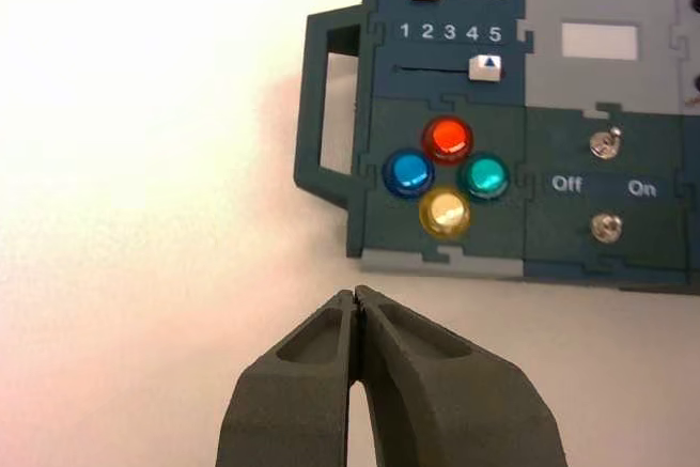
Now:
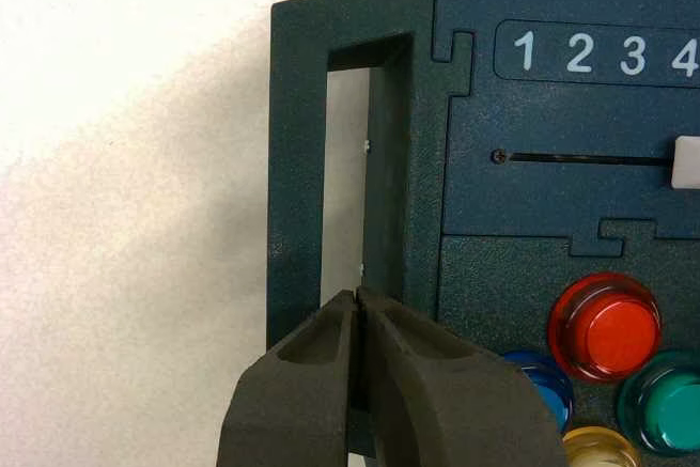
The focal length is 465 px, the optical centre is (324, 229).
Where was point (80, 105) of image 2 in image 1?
[222, 94]
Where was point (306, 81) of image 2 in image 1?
[317, 41]
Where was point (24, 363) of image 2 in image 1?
[173, 218]
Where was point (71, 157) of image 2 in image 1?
[214, 117]
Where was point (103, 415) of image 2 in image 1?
[208, 250]
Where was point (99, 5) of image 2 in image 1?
[236, 54]
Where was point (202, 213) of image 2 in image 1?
[272, 144]
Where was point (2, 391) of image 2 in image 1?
[160, 232]
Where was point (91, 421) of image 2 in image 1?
[201, 253]
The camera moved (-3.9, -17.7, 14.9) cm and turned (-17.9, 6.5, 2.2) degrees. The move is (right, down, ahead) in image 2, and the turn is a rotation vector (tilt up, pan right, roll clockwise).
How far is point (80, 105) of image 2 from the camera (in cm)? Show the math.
In image 1: (222, 94)
Lens distortion: small
Corrected for the turn = (222, 94) rotated by (17.9, -6.5, -2.2) degrees = (134, -88)
Parallax in y = -88 - 105 = -193 px
Pixels from centre = -88 - 229 = -317 px
Depth = (focal length * move down - pixels from centre * move ahead) / parallax = (465 * (-17.7) - (-317) * 14.9) / (-193) = (-8230.5 - (-4723.3)) / (-193) = -3507.2 / (-193) = 18.2 cm
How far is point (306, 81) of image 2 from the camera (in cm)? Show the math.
In image 1: (317, 41)
Lens distortion: small
Corrected for the turn = (317, 41) rotated by (17.9, -6.5, -2.2) degrees = (244, -162)
Parallax in y = -162 - 81 = -243 px
Pixels from centre = -162 - 229 = -391 px
Depth = (focal length * move down - pixels from centre * move ahead) / parallax = (465 * (-17.7) - (-391) * 14.9) / (-243) = (-8230.5 - (-5825.9)) / (-243) = -2404.6 / (-243) = 9.9 cm
